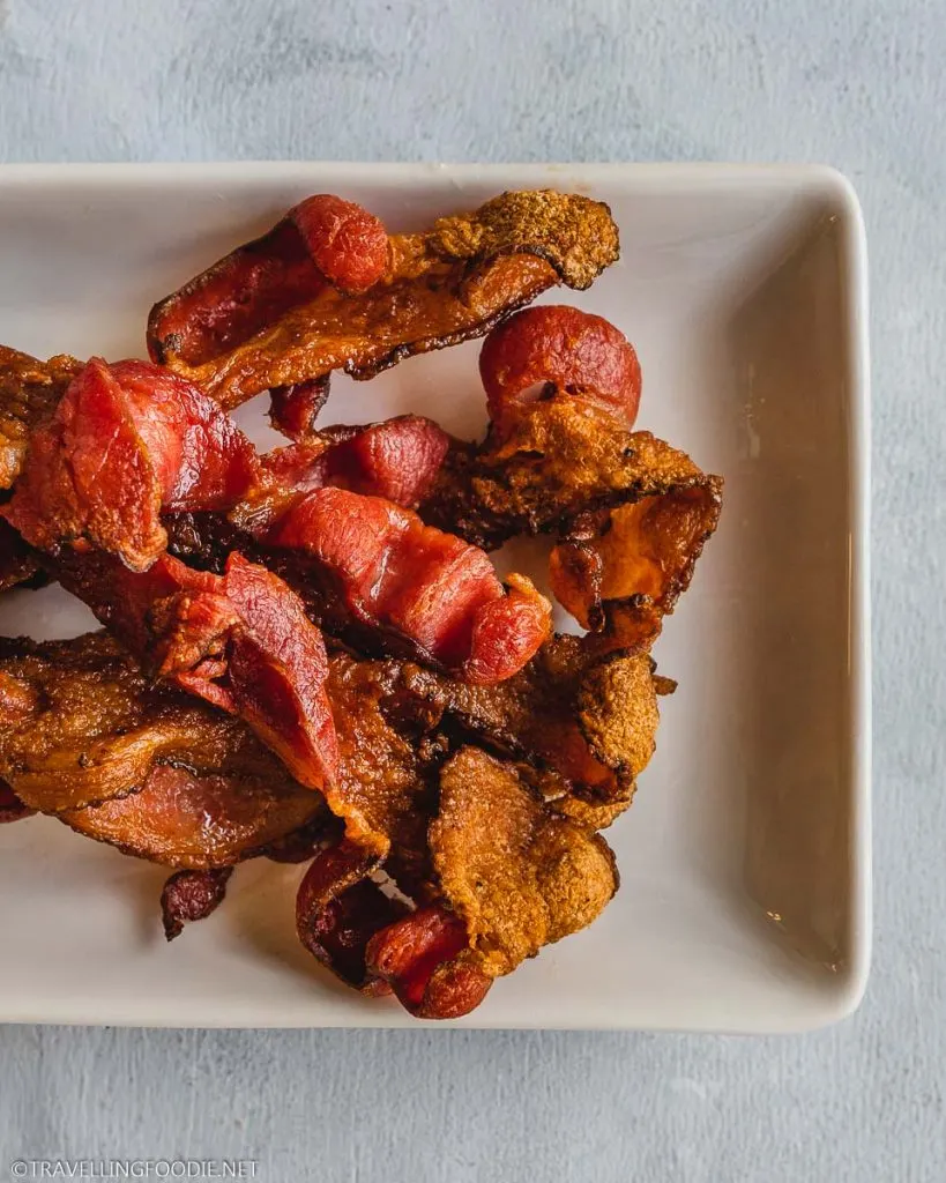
How far does the crispy bacon at [387, 310] lie from the point of view of this shot? Tell me briefly. Answer: The depth of the crispy bacon at [387, 310] is 286 mm.
Who is nearer to the camera, the surface at [593, 481] or the surface at [610, 50]? Use a full sentence. Answer: Of the surface at [593, 481] and the surface at [610, 50], the one in front from the camera's view is the surface at [593, 481].
please estimate depth for the surface at [656, 326]
Use a full sentence. Answer: From the lens, the surface at [656, 326] is about 306 mm away.
Give the 3D distance separating the crispy bacon at [387, 310] and the surface at [656, 326]. Use a full sentence. Answer: The straight-line distance between the crispy bacon at [387, 310] and the surface at [656, 326] is 53 mm.
What's the z-distance of the surface at [697, 384] from the camera? Use a full sentence. Answer: The surface at [697, 384] appears at a camera distance of 307 mm.
Can you estimate how far the surface at [610, 50] is from the surface at [697, 384]? Use a full sentence. Answer: The segment joining the surface at [697, 384] and the surface at [610, 50] has a length of 70 mm.
